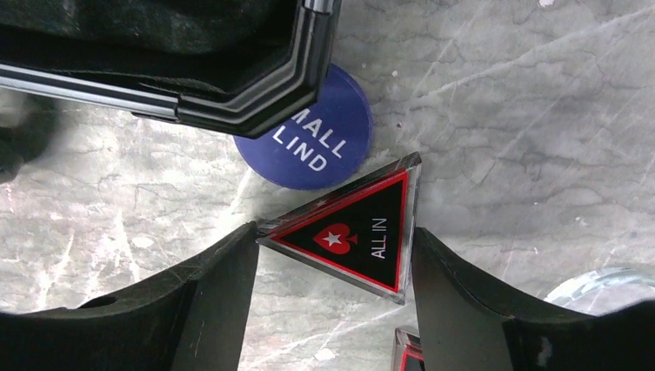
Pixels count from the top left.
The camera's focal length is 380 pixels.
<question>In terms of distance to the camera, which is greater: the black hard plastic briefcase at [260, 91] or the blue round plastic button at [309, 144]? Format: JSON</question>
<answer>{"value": "blue round plastic button"}</answer>
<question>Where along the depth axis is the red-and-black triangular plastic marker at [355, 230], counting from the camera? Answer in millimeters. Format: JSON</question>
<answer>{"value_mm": 145}</answer>
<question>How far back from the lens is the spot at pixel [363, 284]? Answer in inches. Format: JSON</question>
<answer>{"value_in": 6.1}</answer>
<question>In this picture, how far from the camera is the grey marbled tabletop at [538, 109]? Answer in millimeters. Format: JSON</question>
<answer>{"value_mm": 124}</answer>
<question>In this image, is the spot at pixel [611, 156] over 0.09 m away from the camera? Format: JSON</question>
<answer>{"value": true}</answer>
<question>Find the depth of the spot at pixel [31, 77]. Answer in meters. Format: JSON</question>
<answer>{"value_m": 0.075}</answer>
